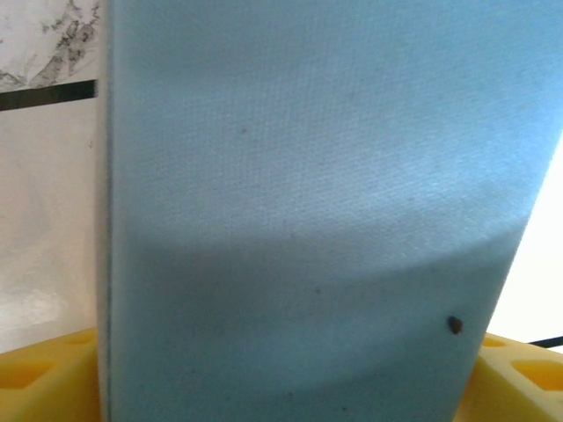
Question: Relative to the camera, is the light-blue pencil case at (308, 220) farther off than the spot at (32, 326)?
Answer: no

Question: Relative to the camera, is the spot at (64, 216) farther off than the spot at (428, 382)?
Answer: yes

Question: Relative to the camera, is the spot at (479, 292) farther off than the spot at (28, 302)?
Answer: no

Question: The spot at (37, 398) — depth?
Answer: 5.8 cm

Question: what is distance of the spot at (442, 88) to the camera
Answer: 4.9 cm

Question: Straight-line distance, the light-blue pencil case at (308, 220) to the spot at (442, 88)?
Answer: 2.7 cm

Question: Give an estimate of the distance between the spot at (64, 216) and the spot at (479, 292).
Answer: 9.5 cm

